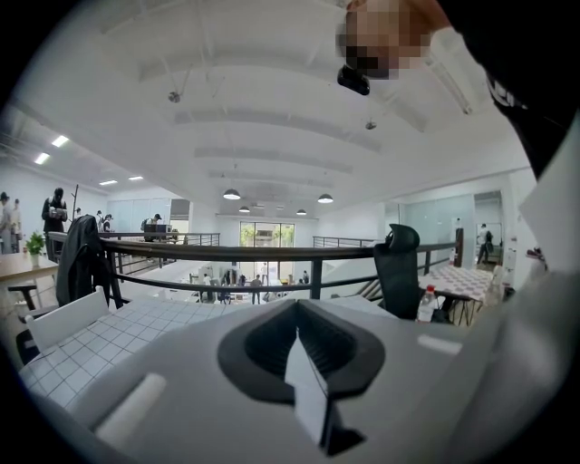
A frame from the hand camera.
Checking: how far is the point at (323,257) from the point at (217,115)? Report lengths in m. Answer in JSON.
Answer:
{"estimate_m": 3.48}
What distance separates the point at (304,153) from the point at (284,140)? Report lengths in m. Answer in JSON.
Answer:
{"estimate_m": 0.81}
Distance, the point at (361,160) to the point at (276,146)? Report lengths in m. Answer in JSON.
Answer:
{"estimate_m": 2.66}
